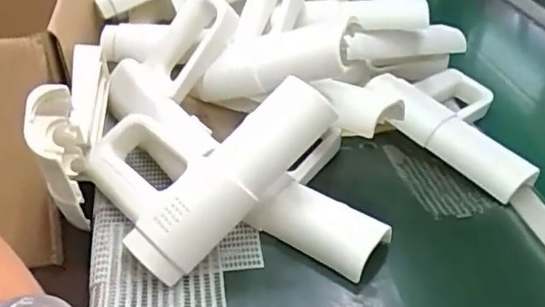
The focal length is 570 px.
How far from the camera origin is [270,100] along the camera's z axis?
50.2cm

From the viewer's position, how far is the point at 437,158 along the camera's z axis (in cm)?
61.9

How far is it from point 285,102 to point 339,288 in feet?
0.542

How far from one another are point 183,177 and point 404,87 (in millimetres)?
312

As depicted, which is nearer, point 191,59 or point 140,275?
point 140,275

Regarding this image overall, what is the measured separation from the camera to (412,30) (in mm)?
722

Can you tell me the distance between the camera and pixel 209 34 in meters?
0.727

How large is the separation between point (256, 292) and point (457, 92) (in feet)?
1.375

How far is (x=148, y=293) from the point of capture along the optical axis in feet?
1.567

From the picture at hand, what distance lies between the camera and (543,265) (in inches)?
19.45

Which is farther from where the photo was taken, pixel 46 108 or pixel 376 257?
pixel 376 257

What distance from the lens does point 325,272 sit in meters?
0.502

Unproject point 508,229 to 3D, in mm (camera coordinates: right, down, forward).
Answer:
(221, 71, 535)

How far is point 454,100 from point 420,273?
0.343 meters

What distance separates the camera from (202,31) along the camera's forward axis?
74.0cm

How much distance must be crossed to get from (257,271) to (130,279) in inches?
4.29

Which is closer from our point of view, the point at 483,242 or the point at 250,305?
the point at 250,305

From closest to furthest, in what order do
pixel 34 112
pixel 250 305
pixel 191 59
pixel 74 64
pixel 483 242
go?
pixel 34 112 → pixel 250 305 → pixel 483 242 → pixel 74 64 → pixel 191 59

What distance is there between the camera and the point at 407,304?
0.472 m

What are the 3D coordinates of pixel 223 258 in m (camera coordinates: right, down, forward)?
(-0.044, 0.093, 0.508)

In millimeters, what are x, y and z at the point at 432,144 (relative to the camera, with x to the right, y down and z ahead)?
(171, -10, 611)

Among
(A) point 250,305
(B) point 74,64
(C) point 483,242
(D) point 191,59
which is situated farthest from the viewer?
(D) point 191,59

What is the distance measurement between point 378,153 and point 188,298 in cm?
29.4
